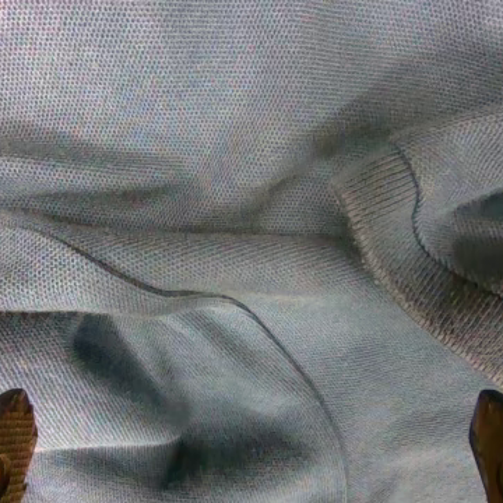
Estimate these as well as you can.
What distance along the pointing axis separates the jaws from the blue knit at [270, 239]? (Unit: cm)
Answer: The blue knit at [270, 239] is 5.3 cm ahead.
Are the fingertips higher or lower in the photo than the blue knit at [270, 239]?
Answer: The fingertips are lower in the photo.
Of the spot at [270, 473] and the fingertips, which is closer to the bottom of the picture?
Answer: The spot at [270, 473] is nearer the bottom of the picture than the fingertips.
